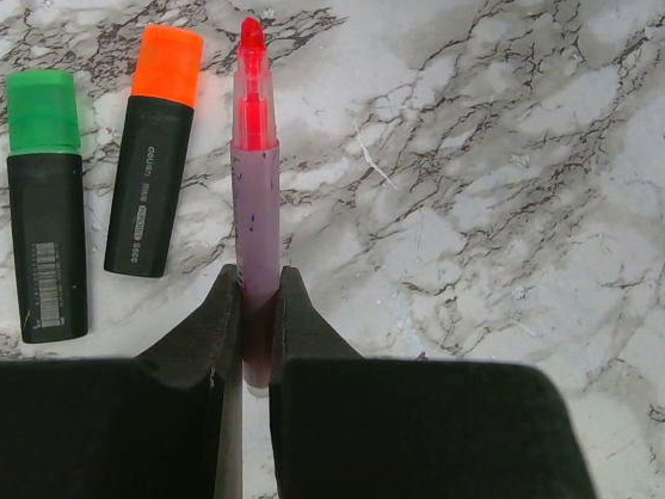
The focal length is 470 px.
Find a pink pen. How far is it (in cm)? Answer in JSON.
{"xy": [254, 152], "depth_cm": 10.0}
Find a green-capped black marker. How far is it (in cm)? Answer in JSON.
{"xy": [45, 140], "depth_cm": 18.2}
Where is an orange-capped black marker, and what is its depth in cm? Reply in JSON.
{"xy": [165, 87], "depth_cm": 19.4}
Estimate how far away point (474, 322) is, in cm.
22.9
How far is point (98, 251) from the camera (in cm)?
19.7
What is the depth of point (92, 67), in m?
0.205
